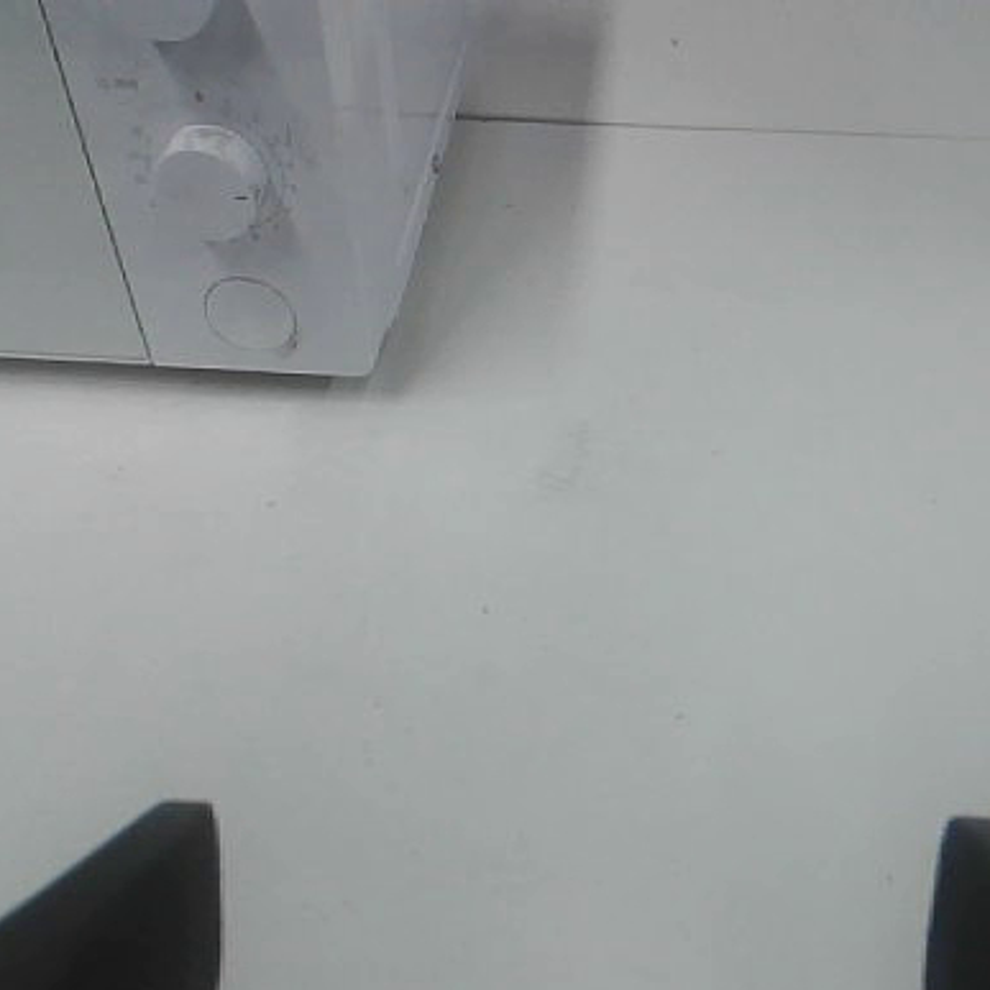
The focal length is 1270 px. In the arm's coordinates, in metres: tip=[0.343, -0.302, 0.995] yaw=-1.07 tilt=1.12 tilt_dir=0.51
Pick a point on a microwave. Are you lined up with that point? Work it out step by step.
Microwave: pixel (95, 180)
Spot straight below the gripper: below the picture
Offset right in the picture ≈ -0.173 m
Offset up in the picture ≈ 0.363 m
Picture right, in the arm's axes = (cos(yaw), sin(yaw)) = (cos(-1.07), sin(-1.07)) = (0.480, -0.877)
Picture up, in the arm's axes = (-sin(yaw), cos(yaw)) = (0.877, 0.480)
Move = offset right * picture right + offset up * picture up = -0.173 * (0.480, -0.877) + 0.363 * (0.877, 0.480) = (0.235, 0.326) m
Goal = tip + move = (0.343, -0.302) + (0.235, 0.326) = (0.578, 0.024) m
Length of the move = sqrt(0.235^2 + 0.326^2) = 0.402 m
Lined up (within 0.02 m)? 0.402 >= 0.02, so no
